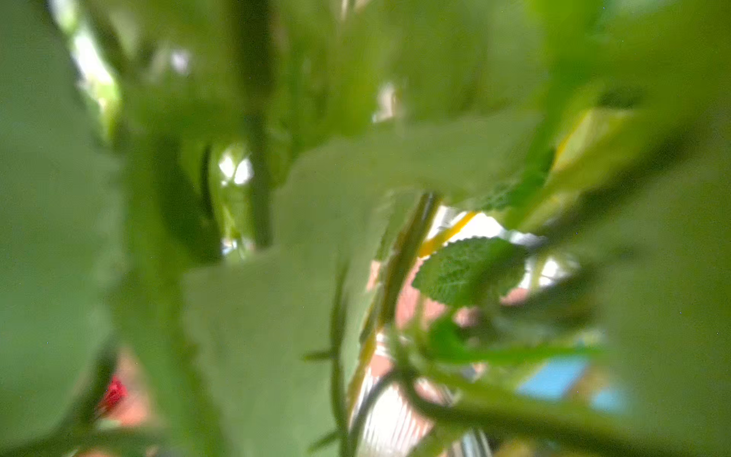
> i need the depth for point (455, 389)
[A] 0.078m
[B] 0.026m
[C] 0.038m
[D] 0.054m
[A]
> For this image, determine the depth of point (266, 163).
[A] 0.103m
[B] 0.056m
[B]
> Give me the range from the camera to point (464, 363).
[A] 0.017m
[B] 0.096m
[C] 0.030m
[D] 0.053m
[B]
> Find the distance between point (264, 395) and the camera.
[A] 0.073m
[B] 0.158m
[A]
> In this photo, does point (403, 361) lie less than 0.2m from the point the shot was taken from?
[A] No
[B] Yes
[B]
